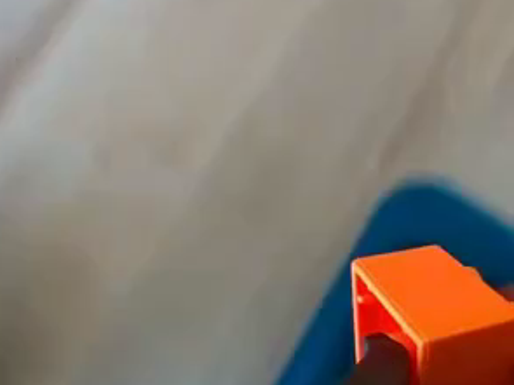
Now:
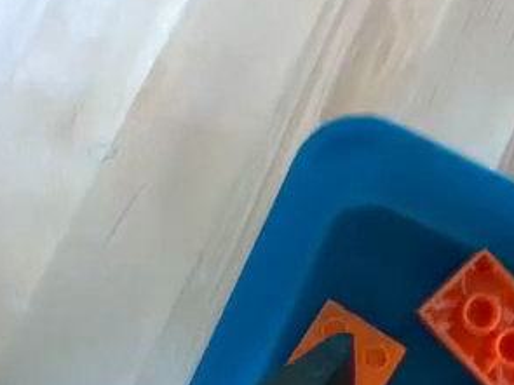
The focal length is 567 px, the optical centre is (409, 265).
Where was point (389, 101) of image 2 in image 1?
[437, 152]
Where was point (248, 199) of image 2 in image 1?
[313, 221]
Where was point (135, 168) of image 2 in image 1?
[223, 186]
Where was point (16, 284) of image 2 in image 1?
[117, 273]
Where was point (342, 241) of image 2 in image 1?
hidden
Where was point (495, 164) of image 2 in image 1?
out of view
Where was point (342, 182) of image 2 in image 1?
[398, 219]
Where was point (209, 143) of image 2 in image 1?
[286, 172]
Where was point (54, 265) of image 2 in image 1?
[150, 260]
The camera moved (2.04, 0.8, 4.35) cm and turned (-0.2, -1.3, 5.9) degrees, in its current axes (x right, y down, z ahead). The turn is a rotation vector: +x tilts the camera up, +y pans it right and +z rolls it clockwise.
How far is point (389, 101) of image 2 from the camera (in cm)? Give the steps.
Match in image 1: (437, 152)
Lens distortion: small
With the camera's turn undone = (437, 152) rotated by (0.2, 1.3, -5.9) degrees = (438, 147)
Shift in x = 438 - 389 = 49 px
Pixels from centre = 438 - 409 = 29 px
Depth = (focal length * move right - pixels from centre * move ahead) / shift = (567 * 2.04 - 29 * 4.35) / 49 = (1156.68 - 126.15) / 49 = 1030.53 / 49 = 21.0 cm
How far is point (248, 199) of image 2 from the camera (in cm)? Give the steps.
Match in image 1: (313, 221)
Lens distortion: small
With the camera's turn undone = (313, 221) rotated by (0.2, 1.3, -5.9) degrees = (322, 229)
Shift in x = 322 - 248 = 74 px
Pixels from centre = 322 - 409 = -87 px
Depth = (focal length * move right - pixels from centre * move ahead) / shift = (567 * 2.04 - (-87) * 4.35) / 74 = (1156.68 - (-378.45)) / 74 = 1535.13 / 74 = 20.7 cm
